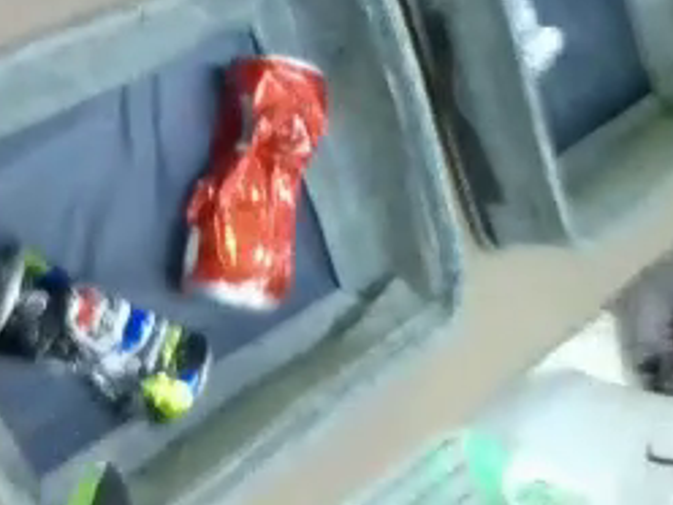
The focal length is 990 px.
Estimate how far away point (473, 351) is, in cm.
65.8
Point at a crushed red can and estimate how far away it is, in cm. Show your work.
Location: (240, 262)
Endpoints: (227, 301), (280, 57)
Span in the image = √((280 - 227)² + (301 - 57)²) = 250 px
True span ≈ 12.3 cm
Depth = focal length · true span / span in the image = 990 · 12.3 / 250 = 48.7 cm
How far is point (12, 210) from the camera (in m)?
0.442
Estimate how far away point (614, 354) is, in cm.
98.6
